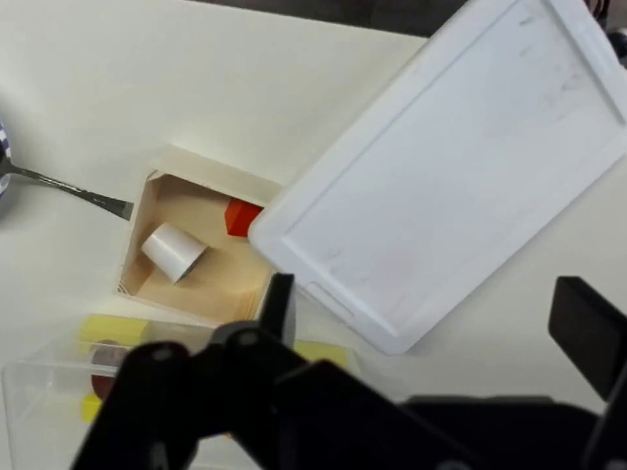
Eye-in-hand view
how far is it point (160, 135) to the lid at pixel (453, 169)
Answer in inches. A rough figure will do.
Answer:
10
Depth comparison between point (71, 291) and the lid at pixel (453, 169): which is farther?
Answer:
point (71, 291)
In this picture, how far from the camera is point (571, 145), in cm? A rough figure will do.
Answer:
42
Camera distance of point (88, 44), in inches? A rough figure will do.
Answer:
16
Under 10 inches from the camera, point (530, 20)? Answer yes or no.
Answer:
No
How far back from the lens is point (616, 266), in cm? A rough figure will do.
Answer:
49
